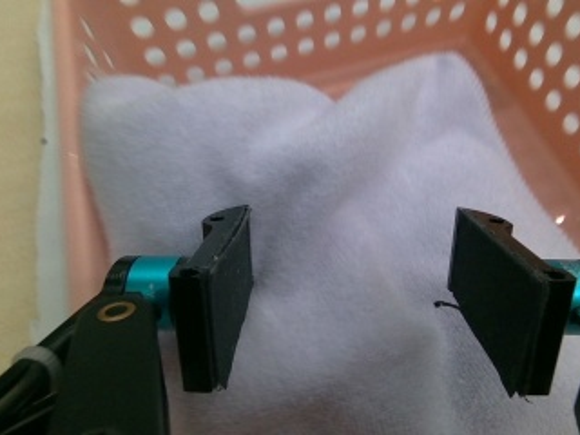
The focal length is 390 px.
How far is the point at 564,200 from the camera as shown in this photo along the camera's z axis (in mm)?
220

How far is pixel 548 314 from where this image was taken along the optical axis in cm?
6.9

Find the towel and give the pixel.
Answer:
(338, 191)

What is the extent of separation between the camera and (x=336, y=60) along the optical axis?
245mm

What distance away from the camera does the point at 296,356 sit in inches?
6.05

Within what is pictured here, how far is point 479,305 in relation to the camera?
0.092 metres

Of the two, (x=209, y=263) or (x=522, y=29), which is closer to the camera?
(x=209, y=263)

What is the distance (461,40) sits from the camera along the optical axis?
0.259m

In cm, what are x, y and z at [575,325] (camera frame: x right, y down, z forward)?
(5.8, 2.2, 7.6)

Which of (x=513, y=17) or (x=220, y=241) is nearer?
(x=220, y=241)

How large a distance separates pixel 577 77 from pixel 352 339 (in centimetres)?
18.8

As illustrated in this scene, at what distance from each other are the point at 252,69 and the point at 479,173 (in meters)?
0.143

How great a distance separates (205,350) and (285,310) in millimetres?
90

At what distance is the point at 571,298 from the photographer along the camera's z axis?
6.8 centimetres

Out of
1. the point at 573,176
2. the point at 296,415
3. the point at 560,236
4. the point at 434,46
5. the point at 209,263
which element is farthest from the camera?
the point at 434,46

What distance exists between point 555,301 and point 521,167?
188mm

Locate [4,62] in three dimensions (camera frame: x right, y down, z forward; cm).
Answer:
(-20.4, -11.1, 29.1)

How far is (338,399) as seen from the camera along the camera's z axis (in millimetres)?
159
